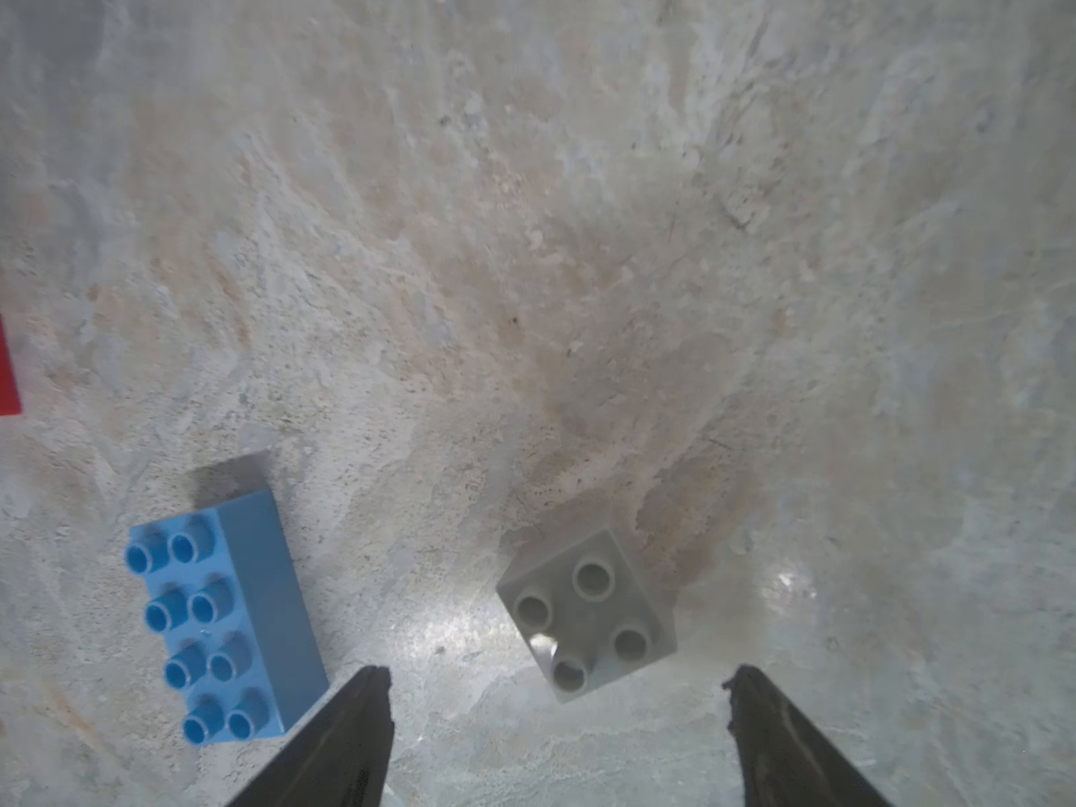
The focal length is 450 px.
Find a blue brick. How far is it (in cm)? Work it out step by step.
Pixel: (210, 559)
Endpoints: (194, 512), (260, 737)
Apparent span = sqrt((260 - 194)^2 + (737 - 512)^2) = 234 px
True span ≈ 6.1 cm
Depth = focal length * true span / apparent span = 450 * 6.1 / 234 = 11.7 cm
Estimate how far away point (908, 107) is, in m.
0.097
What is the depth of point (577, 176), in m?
0.112
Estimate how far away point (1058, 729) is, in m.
0.107
